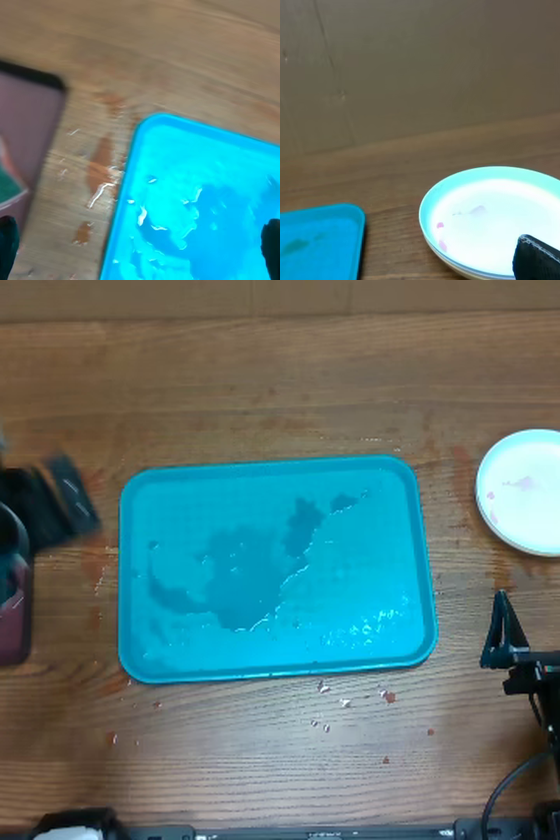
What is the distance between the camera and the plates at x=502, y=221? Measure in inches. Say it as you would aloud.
thirteen inches
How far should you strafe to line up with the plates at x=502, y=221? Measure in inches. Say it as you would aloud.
six inches to the right
